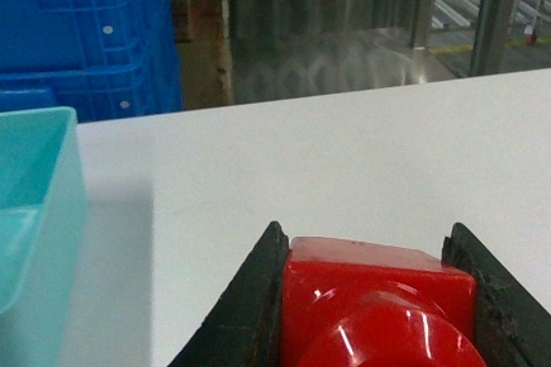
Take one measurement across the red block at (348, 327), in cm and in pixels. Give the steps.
Physical span ≈ 3.0 cm
Endpoints: (281, 327), (473, 327)
Span in the image = 473 − 281 = 192 px
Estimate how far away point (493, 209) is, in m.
0.523
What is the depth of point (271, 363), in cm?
7.5
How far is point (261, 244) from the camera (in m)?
0.093
